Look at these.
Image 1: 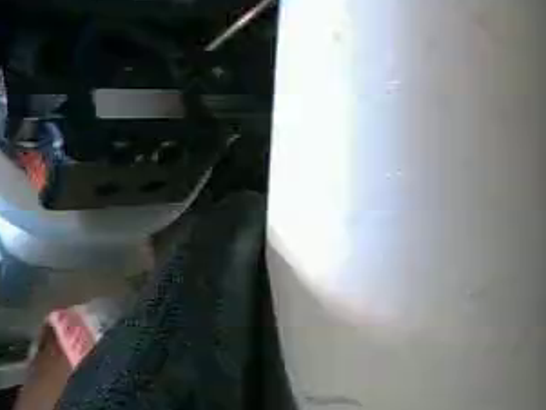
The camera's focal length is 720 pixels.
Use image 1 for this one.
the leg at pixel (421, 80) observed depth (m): 0.080
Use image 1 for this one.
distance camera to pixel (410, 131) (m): 0.079
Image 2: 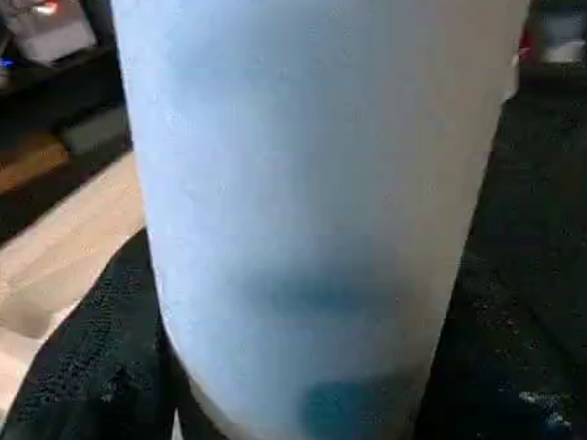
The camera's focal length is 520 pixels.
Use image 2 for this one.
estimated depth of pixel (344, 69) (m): 0.046
